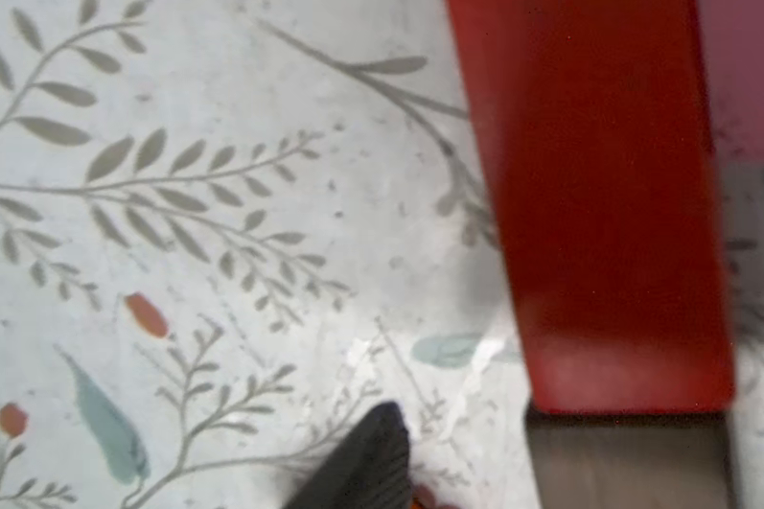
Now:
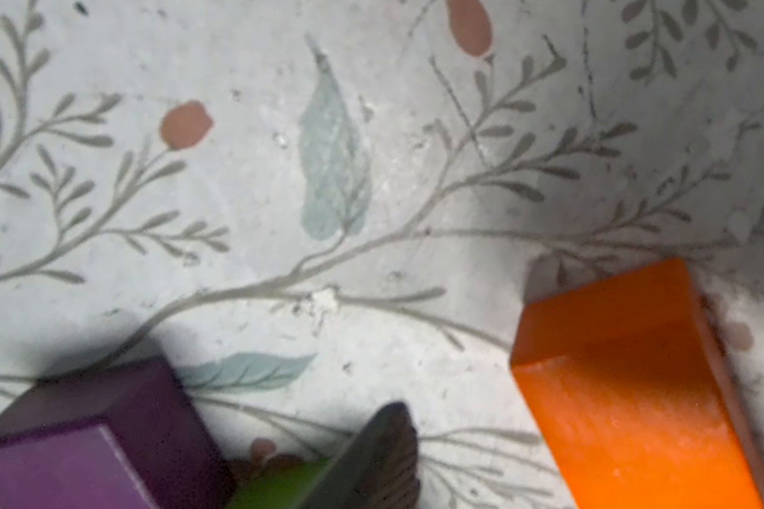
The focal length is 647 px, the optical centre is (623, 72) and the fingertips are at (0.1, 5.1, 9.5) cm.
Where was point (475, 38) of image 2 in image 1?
[156, 325]
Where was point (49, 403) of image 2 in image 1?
out of view
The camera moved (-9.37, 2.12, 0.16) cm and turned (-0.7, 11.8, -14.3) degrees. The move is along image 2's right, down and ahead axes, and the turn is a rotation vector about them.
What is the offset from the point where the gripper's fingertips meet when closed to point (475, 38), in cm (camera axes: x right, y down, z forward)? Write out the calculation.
Match in image 1: (156, 325)
Lens distortion: small
With the camera's turn undone = (156, 325) rotated by (0.7, -11.8, 14.3) degrees = (-145, 201)
Shift in x = -145 - 475 = -620 px
Pixels from centre = -145 - 623 = -768 px
Depth = (focal length · move right - pixels from centre · move ahead) / shift = (647 · (-9.37) - (-768) · 0.16) / (-620) = (-6062.39 - (-122.88)) / (-620) = -5939.51 / (-620) = 9.6 cm
Right of the camera = (x - centre x) · depth / focal length = (475 - 623) · 9.6 / 647 = -2.2 cm
Down from the camera = (y - centre y) · depth / focal length = (38 - 72) · 9.6 / 647 = -0.5 cm
Offset = (right, down, depth) - fingertips = (-2.2, -0.5, 9.6) - (0.1, 5.1, 9.5) = (-2.3, -5.6, 0.1) cm
Would the fingertips close on that exact spot? no
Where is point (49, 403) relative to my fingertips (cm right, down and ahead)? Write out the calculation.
Match in image 1: out of view, so can't triangulate
Depth by eye ≈ 11.0 cm
Right of the camera ≈ -9.8 cm
Down from the camera ≈ 5.3 cm
Offset = (right, down, depth) - fingertips = (-9.8, 5.3, 11.0) - (0.1, 5.1, 9.5) = (-9.9, 0.2, 1.5) cm
Would the fingertips close on that exact spot? no
